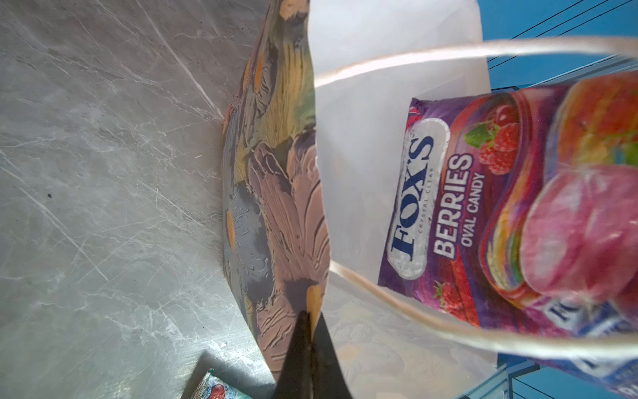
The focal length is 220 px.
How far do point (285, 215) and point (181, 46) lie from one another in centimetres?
31.8

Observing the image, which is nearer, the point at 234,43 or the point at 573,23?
the point at 234,43

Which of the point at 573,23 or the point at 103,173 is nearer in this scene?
the point at 103,173

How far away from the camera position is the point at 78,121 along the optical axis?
244mm

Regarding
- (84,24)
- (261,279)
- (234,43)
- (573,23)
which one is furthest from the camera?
(573,23)

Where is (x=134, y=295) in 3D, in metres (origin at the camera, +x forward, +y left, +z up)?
(0.259, 0.208, -0.108)

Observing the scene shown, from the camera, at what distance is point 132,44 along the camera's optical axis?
271 mm

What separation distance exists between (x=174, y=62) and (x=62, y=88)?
0.382 feet

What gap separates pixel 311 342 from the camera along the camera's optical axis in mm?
75

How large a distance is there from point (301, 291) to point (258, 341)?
77 millimetres

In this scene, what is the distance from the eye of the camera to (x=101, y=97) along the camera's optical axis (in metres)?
0.254

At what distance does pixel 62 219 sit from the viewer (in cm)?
23.4

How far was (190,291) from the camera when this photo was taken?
28.6 centimetres

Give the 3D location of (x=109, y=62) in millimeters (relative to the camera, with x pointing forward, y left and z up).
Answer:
(259, 238, 146)

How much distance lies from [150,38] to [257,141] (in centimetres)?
28.0

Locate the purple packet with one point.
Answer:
[449,207]

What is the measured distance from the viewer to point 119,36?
264 mm

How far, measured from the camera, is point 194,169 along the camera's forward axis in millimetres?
295
